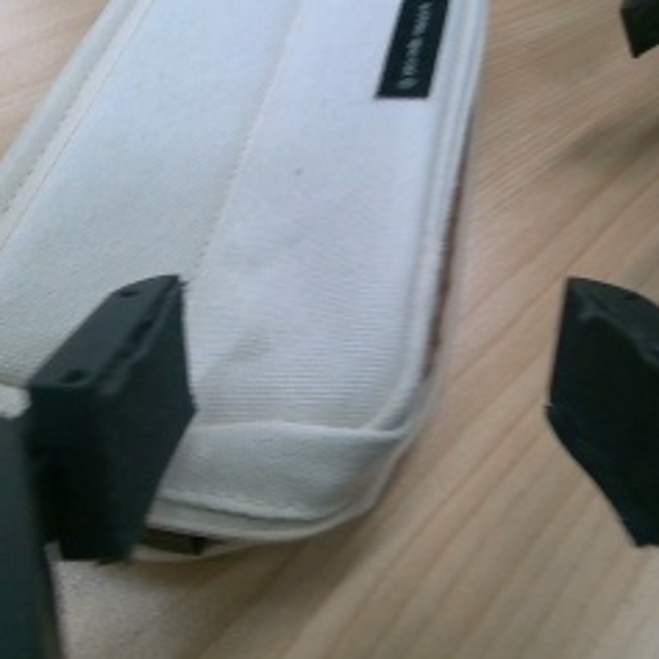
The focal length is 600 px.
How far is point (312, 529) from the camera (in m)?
0.106
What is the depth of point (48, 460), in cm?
7.0
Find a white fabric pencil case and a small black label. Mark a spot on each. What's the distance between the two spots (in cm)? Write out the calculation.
White fabric pencil case: pixel (237, 154), depth ≈ 14.0 cm
Small black label: pixel (412, 54), depth ≈ 14.6 cm
Offset in the image plane ≈ 4.9 cm
Depth offset = 14.6 − 14.0 = 0.6 cm
Distance = √(offset in the image plane² + depth offset²) = √(4.9² + 0.6²) = 4.9 cm
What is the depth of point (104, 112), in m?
0.142
